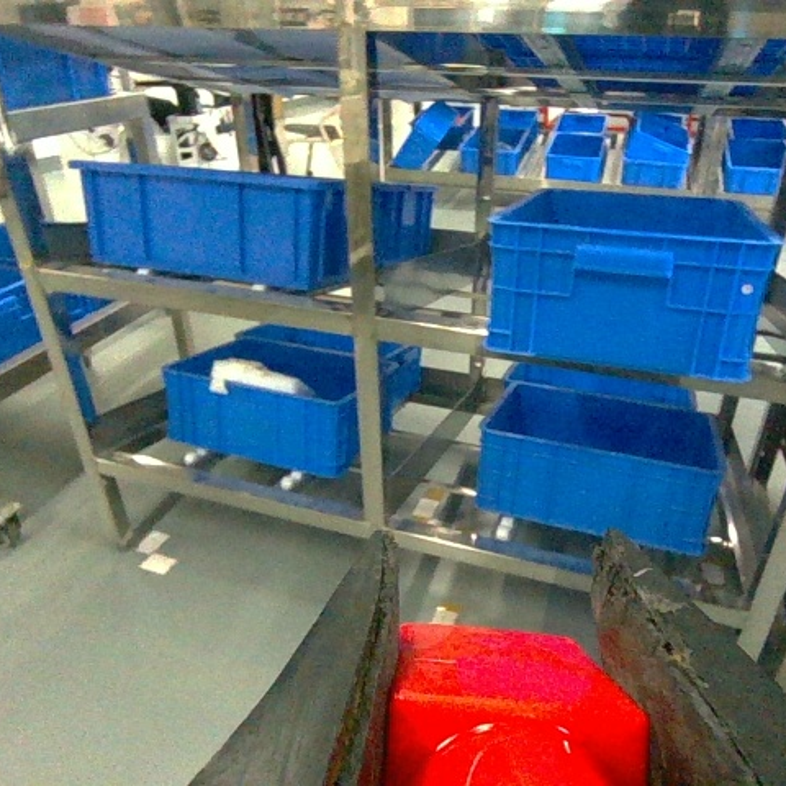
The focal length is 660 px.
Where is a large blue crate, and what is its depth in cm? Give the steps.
Location: (611, 279)
Endpoints: (493, 262), (763, 294)
Span in pixels = sqrt((763 - 493)**2 + (294 - 262)**2) = 272 px
Real span ~ 30.3 cm
Distance = focal length * real span / span in pixels = 660 * 30.3 / 272 = 73.5 cm
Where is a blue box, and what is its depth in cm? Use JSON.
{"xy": [269, 426], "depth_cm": 131.5}
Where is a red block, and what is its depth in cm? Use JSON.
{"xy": [495, 708], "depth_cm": 7.6}
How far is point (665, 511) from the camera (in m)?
1.13
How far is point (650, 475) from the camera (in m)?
1.11
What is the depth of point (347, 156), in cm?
85.2
